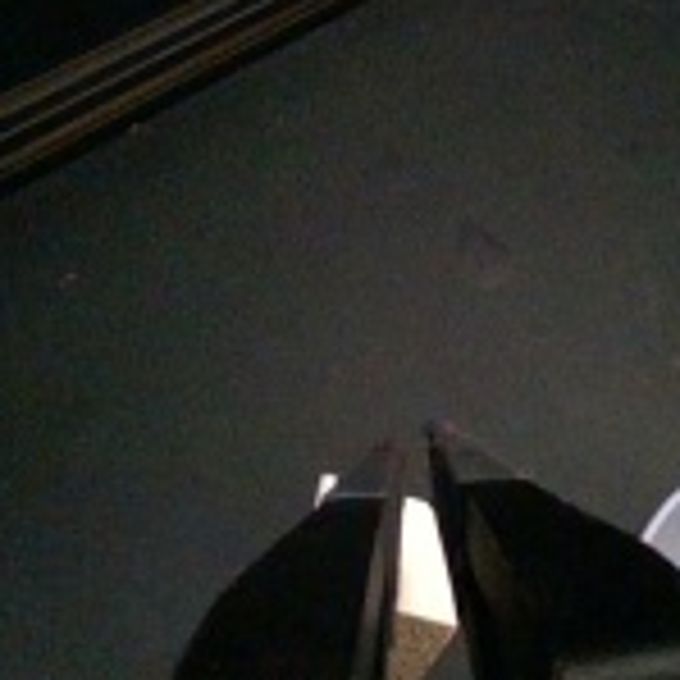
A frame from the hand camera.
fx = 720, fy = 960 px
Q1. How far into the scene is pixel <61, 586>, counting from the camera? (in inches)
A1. 10 in, roughly.

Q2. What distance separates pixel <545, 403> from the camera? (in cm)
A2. It's about 29 cm away.

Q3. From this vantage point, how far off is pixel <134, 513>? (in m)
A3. I'd estimate 0.26 m.

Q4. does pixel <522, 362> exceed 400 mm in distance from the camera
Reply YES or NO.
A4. NO

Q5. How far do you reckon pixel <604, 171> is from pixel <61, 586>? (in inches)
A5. roughly 11 in

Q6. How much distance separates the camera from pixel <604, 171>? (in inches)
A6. Roughly 13 in from the viewpoint.

